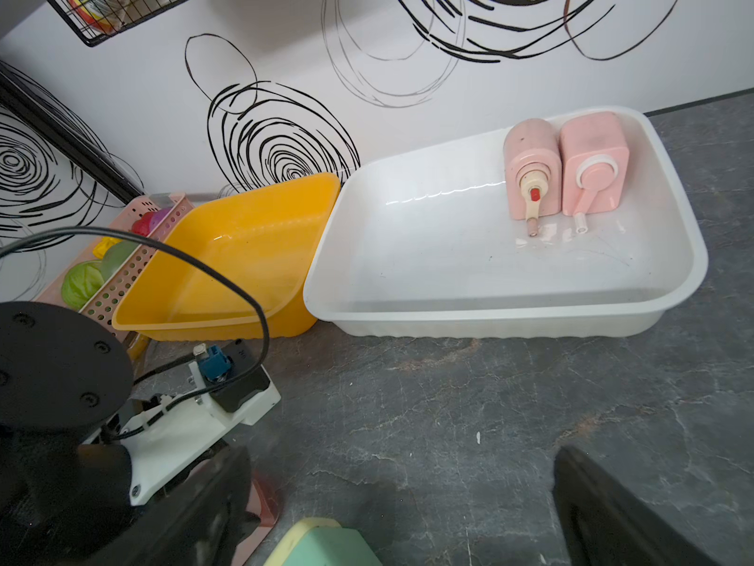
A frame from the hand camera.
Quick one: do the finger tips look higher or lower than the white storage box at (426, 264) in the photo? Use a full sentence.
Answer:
In the photo, the finger tips appear lower than the white storage box at (426, 264).
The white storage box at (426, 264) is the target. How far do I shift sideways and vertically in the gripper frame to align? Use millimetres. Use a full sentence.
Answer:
The sideways and vertical offset from the gripper's axis to the white storage box at (426, 264) is 31 millimetres right and 73 millimetres down.
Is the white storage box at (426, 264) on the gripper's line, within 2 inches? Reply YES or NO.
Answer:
NO
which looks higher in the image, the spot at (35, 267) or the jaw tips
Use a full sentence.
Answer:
The spot at (35, 267) is higher in the image.
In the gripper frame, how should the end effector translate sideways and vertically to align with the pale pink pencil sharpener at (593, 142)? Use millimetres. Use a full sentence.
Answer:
The in-plane displacement from the gripper axis to the pale pink pencil sharpener at (593, 142) amounts to 184 millimetres right and 64 millimetres up.
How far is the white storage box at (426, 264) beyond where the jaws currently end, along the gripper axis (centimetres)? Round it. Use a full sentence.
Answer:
The along-axis distance from the fingertips to the white storage box at (426, 264) works out to 31 centimetres.
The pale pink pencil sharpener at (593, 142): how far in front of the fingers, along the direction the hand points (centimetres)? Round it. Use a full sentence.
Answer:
The approach-axis offset between the TCP and the pale pink pencil sharpener at (593, 142) is 27 centimetres.
